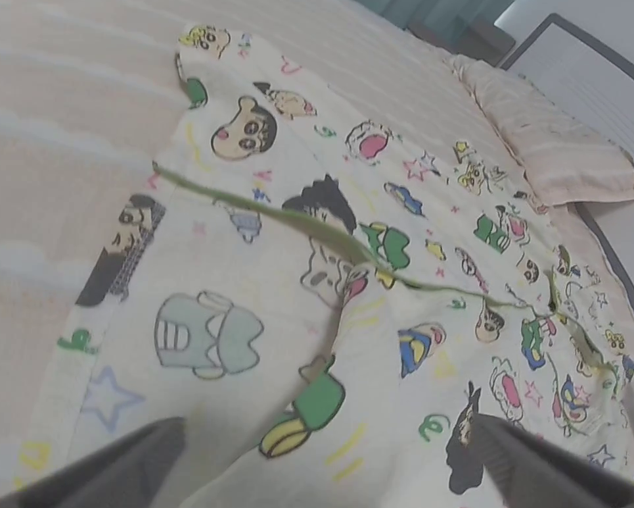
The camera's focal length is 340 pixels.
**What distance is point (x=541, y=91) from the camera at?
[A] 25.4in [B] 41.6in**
[B]

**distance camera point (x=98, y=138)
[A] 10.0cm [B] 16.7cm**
[B]

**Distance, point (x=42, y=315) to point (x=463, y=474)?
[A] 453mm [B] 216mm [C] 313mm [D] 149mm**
[B]

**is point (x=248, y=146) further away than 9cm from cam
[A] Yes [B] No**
[A]

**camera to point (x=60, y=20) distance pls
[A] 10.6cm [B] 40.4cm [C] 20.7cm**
[C]

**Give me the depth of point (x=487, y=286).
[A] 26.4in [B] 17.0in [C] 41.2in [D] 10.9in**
[D]

